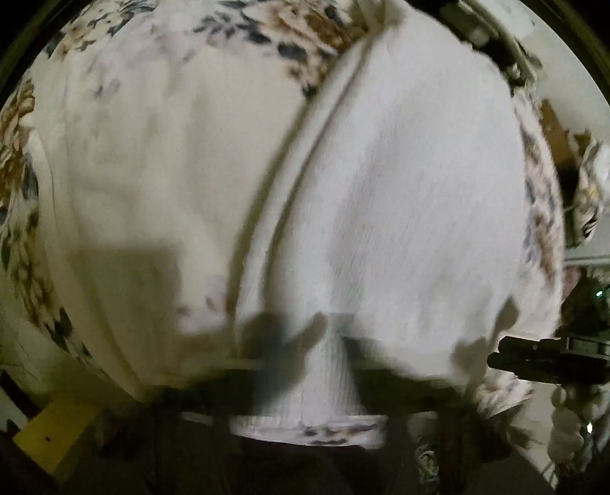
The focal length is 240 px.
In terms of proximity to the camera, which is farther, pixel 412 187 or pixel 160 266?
pixel 412 187

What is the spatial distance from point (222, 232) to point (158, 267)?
0.046 m

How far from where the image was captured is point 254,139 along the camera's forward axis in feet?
0.417

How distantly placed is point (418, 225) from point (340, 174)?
68 millimetres

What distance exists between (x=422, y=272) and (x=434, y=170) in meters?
0.077

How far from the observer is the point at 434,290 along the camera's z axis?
16.9cm

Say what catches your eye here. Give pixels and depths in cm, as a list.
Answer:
- floral bedspread (153,133): 10.7 cm
- white garment (400,198): 14.3 cm

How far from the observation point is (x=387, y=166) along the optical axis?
0.449 feet

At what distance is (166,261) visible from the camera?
121mm

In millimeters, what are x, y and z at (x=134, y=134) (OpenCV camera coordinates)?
(-110, -79, 102)

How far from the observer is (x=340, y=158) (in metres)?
0.126

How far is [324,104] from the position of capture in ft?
0.400

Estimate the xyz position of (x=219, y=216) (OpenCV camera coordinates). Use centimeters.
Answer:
(-5.1, -2.5, 12.8)

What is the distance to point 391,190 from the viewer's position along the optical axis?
5.52 inches

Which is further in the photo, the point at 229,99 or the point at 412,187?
the point at 412,187

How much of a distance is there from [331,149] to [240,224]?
6.8 cm

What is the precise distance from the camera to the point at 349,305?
0.478ft
